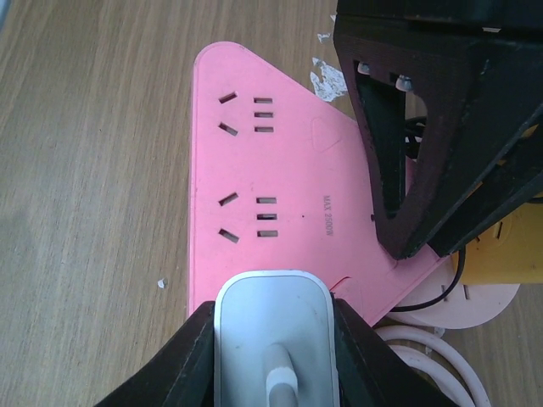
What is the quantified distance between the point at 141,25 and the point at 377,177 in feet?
0.565

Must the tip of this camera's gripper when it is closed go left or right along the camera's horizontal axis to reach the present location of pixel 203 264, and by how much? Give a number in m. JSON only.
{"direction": "left", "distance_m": 0.025}

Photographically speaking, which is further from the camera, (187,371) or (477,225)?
(477,225)

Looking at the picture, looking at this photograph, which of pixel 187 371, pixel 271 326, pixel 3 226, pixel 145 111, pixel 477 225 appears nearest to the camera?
pixel 187 371

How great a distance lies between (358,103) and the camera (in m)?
0.110

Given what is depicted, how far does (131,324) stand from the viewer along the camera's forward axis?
15.7 cm

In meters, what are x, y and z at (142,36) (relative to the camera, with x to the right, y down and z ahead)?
(-0.078, -0.101, 0.196)

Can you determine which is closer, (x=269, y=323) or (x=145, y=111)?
(x=269, y=323)

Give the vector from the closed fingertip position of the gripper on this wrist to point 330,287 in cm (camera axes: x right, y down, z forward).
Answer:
(2.1, -0.3, 2.6)

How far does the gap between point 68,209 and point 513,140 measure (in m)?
0.182

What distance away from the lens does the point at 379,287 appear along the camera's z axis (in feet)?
0.406

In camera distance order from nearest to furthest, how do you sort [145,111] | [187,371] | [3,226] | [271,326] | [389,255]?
1. [187,371]
2. [271,326]
3. [389,255]
4. [3,226]
5. [145,111]

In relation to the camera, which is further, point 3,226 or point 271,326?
point 3,226

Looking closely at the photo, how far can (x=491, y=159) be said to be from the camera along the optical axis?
7.7 cm

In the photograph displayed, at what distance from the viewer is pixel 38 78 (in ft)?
0.584

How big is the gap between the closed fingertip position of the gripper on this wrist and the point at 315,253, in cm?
3.5

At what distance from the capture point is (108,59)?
188 millimetres

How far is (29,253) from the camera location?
6.15 inches

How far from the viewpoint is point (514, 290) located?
168 millimetres

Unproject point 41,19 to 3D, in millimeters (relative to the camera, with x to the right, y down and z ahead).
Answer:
(-132, -106, 187)

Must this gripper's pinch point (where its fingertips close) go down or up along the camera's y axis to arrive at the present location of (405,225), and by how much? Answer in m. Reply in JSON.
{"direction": "up", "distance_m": 0.026}

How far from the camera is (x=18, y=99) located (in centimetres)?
17.3

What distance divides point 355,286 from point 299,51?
0.161 m

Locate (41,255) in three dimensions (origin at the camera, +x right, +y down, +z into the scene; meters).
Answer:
(-0.110, 0.024, 0.157)

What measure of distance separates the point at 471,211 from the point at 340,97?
129mm

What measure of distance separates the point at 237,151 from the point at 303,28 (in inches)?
5.47

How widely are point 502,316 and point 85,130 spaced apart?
0.262 metres
